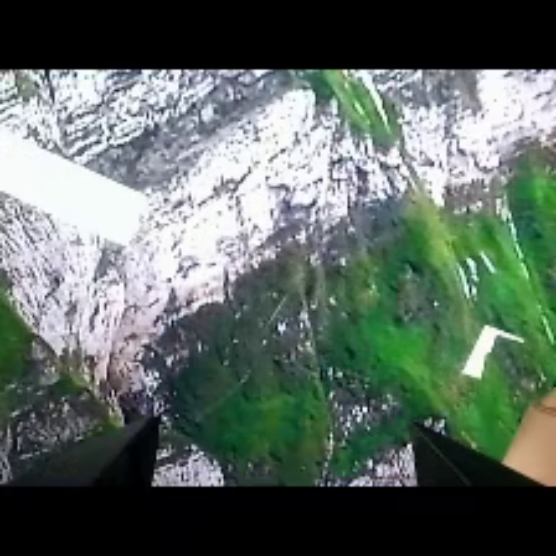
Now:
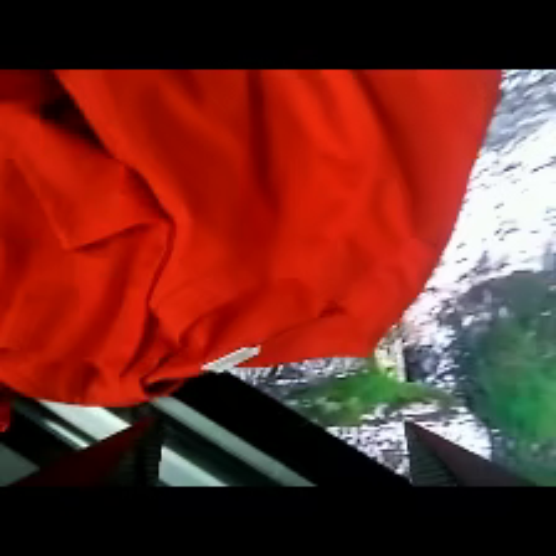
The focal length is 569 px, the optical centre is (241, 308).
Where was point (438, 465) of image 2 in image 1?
on the gripper
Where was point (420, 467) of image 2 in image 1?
on the gripper
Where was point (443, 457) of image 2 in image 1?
on the gripper
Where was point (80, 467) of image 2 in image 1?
on the gripper
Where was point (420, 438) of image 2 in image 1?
on the gripper
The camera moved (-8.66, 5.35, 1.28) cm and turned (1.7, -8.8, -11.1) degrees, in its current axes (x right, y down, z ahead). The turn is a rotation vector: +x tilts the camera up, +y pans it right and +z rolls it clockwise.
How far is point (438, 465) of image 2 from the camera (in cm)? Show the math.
Same point in image 1: it moves with the camera, so can't triangulate
Estimated depth ≈ 13.5 cm
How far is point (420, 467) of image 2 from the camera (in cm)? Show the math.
Same point in image 1: it moves with the camera, so can't triangulate
Estimated depth ≈ 14.8 cm
